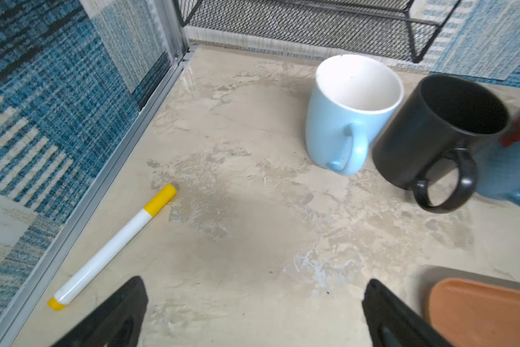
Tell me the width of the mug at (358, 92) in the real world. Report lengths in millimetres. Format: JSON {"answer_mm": 73}
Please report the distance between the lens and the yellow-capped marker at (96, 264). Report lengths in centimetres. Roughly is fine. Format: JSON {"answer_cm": 20}
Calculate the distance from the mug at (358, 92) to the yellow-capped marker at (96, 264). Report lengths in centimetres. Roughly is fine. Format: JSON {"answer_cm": 32}
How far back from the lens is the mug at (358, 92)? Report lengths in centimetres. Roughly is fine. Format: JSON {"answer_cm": 24}
